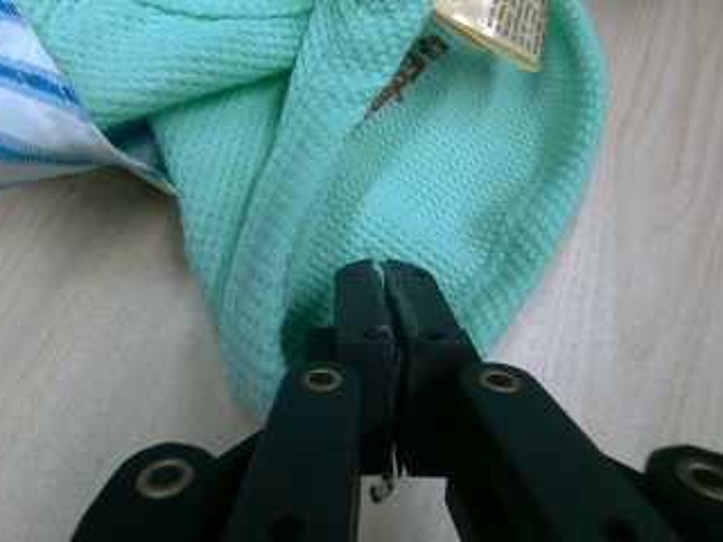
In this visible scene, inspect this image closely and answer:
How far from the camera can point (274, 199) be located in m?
0.09

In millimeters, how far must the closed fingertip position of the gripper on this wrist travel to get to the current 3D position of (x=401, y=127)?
41

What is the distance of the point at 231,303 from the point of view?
0.09 metres

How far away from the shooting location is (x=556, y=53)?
13.5 cm

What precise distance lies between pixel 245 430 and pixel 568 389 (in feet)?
0.24

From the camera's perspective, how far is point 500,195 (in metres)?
0.11

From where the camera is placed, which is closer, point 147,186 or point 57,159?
point 57,159

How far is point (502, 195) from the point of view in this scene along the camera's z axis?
0.372 feet

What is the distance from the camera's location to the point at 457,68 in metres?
0.13

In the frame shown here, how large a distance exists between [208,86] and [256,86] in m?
0.01

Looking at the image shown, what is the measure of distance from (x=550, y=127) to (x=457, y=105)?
0.077ft

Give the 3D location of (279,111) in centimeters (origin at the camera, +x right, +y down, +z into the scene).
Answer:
(-1.7, -3.3, 10.0)

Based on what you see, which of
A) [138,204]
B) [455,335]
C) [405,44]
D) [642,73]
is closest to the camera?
[455,335]

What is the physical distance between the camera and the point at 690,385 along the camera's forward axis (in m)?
0.12

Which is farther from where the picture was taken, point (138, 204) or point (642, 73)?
point (642, 73)

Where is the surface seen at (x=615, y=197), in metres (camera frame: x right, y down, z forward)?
(0.069, -0.020, 0.137)

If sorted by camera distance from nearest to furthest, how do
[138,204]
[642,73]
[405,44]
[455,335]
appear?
[455,335] → [405,44] → [138,204] → [642,73]

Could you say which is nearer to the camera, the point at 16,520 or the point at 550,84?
the point at 16,520

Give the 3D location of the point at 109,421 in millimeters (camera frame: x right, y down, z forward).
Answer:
(-53, 31, 100)

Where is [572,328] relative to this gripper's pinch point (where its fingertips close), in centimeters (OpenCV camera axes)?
(4.7, 0.6, 0.8)

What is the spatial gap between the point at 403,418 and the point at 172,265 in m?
0.07

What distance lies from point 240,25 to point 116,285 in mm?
62

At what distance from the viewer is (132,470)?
0.06 m

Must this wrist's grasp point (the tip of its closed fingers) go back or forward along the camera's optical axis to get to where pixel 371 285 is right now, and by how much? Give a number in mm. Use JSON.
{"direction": "back", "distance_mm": 25}

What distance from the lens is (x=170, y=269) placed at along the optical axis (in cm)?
11.2

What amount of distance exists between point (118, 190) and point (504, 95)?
101 millimetres

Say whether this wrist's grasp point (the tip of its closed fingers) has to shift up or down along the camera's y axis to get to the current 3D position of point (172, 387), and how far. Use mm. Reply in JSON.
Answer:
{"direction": "down", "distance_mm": 18}
